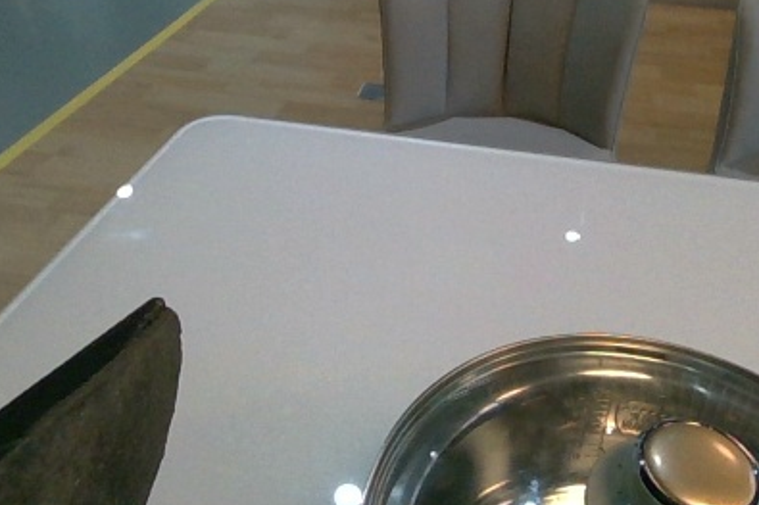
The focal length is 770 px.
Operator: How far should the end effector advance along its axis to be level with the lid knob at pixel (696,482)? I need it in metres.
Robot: 0.096 m
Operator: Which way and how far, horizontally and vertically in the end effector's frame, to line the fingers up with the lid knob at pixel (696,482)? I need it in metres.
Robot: Right 0.086 m / down 0.154 m
